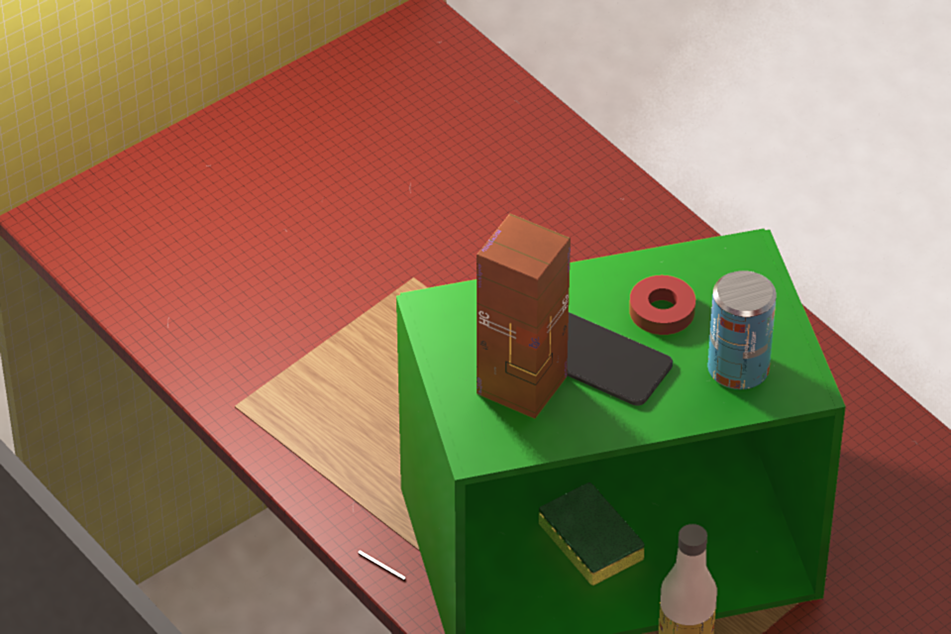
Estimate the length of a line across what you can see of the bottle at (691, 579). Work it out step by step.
Actual size ~ 5.1 cm
Opposite edges: (666, 578), (713, 581)
Size in the image = sqrt((713 - 666)**2 + (581 - 578)**2) = 47 px
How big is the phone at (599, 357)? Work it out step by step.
Actual size ~ 11.0 cm
Opposite edges: (568, 344), (658, 383)
Size in the image = sqrt((658 - 568)**2 + (383 - 344)**2) = 98 px
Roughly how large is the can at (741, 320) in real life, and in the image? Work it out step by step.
Actual size ~ 13.2 cm
Opposite edges: (736, 389), (746, 271)
Size in the image = sqrt((746 - 736)**2 + (389 - 271)**2) = 118 px
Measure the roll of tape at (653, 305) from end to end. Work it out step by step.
Actual size ~ 7.1 cm
Opposite edges: (629, 305), (694, 305)
Size in the image = 694 - 629 = 65 px
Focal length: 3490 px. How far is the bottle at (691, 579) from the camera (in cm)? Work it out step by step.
Distance = focal length * actual size / size in the image = 3490 * 5.1 / 47 = 378.7 cm
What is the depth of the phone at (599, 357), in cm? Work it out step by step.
Distance = focal length * actual size / size in the image = 3490 * 11.0 / 98 = 391.7 cm
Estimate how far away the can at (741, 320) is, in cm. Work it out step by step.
Distance = focal length * actual size / size in the image = 3490 * 13.2 / 118 = 390.4 cm
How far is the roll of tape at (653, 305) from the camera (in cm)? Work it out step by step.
Distance = focal length * actual size / size in the image = 3490 * 7.1 / 65 = 381.2 cm
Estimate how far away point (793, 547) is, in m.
3.976
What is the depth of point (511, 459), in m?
3.652
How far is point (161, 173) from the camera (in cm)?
440.9
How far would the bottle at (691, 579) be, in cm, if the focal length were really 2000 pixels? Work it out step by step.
Distance = focal length * actual size / size in the image = 2000 * 5.1 / 47 = 217.0 cm
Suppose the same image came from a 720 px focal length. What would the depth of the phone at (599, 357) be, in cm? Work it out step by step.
Distance = focal length * actual size / size in the image = 720 * 11.0 / 98 = 80.8 cm
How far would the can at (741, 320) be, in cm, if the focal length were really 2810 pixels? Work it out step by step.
Distance = focal length * actual size / size in the image = 2810 * 13.2 / 118 = 314.3 cm
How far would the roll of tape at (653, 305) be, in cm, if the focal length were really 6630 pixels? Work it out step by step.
Distance = focal length * actual size / size in the image = 6630 * 7.1 / 65 = 724.2 cm
